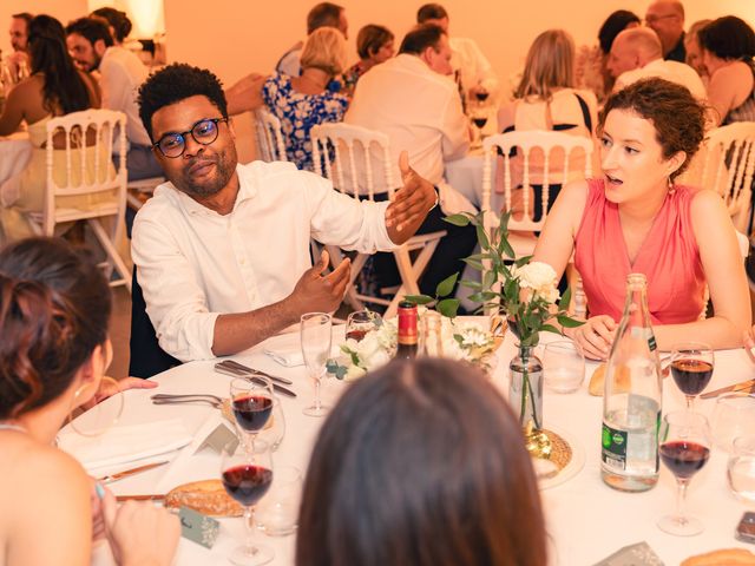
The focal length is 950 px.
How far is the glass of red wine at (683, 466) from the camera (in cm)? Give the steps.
Edge pixels: (684, 409), (684, 536)
True size across the line of sight ~ 17.8 cm
Size in pixels = 536 - 409 = 127 px
Distance = focal length * true size / size in pixels = 950 * 17.8 / 127 = 133.1 cm
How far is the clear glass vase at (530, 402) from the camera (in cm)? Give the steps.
Edge pixels: (521, 345), (535, 458)
True size across the line of sight ~ 18.8 cm
Size in pixels = sqrt((535 - 521)**2 + (458 - 345)**2) = 114 px
Distance = focal length * true size / size in pixels = 950 * 18.8 / 114 = 156.7 cm
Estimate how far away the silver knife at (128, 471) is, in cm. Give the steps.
Edge pixels: (100, 481), (168, 461)
True size across the line of sight ~ 11.5 cm
Size in pixels = sqrt((168 - 100)**2 + (481 - 461)**2) = 71 px
Distance = focal length * true size / size in pixels = 950 * 11.5 / 71 = 153.9 cm
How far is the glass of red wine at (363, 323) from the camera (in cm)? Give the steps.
Edge pixels: (346, 323), (381, 323)
True size across the line of sight ~ 6.6 cm
Size in pixels = 381 - 346 = 35 px
Distance = focal length * true size / size in pixels = 950 * 6.6 / 35 = 179.1 cm
